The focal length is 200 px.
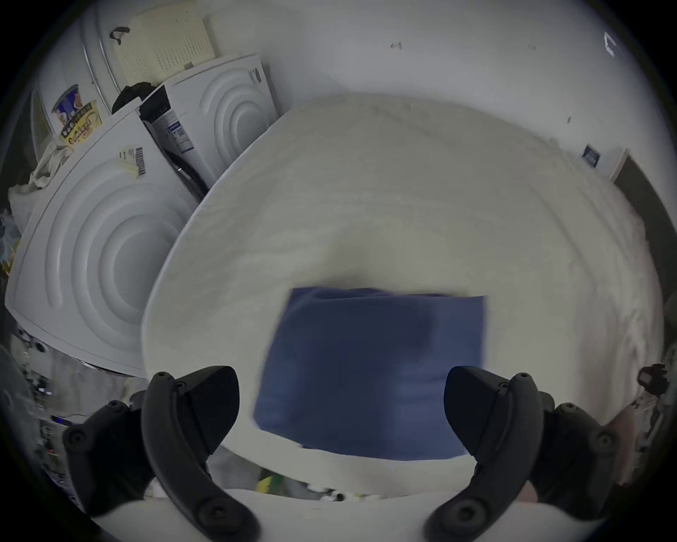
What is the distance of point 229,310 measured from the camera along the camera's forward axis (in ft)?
0.83

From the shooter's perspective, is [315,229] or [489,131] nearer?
[315,229]

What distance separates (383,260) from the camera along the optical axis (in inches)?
10.13

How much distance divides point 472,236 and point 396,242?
0.12 metres

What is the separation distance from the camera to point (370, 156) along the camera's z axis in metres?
0.37

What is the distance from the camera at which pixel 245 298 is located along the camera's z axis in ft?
0.84

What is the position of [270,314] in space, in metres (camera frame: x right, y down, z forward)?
(-0.087, 0.054, 0.242)

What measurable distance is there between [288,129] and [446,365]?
2.225 feet

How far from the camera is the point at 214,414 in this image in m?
0.06

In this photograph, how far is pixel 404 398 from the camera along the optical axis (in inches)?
6.34

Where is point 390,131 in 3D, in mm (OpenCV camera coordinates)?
(131, -355, 419)

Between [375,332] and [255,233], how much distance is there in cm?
24.5

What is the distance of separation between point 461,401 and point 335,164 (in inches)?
16.19

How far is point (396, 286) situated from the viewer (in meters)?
0.24

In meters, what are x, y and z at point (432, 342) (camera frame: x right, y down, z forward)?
(0.092, 0.069, 0.176)

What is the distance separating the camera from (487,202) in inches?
11.10

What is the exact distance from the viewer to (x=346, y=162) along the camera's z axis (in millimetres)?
367

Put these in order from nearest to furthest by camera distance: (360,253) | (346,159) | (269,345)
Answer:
(269,345)
(360,253)
(346,159)

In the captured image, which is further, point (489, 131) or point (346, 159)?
point (489, 131)

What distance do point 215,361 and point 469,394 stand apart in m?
0.28

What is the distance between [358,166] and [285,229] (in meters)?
0.19

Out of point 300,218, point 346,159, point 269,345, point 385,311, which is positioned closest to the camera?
point 385,311

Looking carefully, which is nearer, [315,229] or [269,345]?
[269,345]
